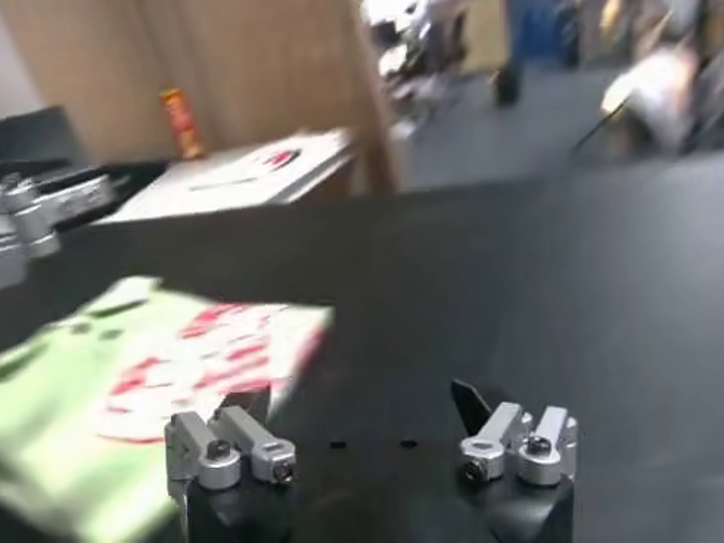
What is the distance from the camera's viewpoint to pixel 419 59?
6.170 meters

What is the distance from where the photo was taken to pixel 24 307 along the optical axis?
63.5cm

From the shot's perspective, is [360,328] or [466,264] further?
[466,264]

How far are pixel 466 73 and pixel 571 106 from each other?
2.922m

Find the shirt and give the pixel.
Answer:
(129, 384)

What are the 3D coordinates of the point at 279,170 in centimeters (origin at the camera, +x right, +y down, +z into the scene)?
(-17.4, -21.1, 101.5)

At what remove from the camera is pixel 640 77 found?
2771mm

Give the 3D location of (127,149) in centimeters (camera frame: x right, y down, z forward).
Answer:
(-98.4, -51.0, 199.0)

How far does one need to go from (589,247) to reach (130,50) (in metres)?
1.987

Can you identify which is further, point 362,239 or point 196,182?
point 196,182

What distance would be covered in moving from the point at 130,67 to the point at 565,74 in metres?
5.109

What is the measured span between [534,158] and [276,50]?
2.289 m

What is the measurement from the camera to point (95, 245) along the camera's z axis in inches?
33.00

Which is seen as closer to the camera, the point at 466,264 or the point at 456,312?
the point at 456,312

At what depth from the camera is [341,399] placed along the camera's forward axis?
0.323 metres

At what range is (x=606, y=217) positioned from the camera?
1.501 ft

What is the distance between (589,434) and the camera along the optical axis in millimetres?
251

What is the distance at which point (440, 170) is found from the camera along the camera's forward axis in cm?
358.5
